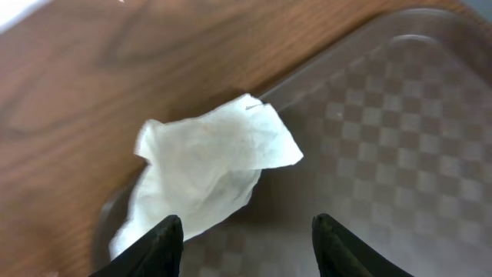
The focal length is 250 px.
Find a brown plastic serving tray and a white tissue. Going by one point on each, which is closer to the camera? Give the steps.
Brown plastic serving tray: at (383, 105), depth ~ 17.2 cm
White tissue: at (207, 152), depth ~ 15.1 cm
Comparison: 15.1 < 17.2
Answer: white tissue
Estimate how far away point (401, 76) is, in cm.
17.5
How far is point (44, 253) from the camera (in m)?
0.180
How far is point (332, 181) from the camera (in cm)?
16.4
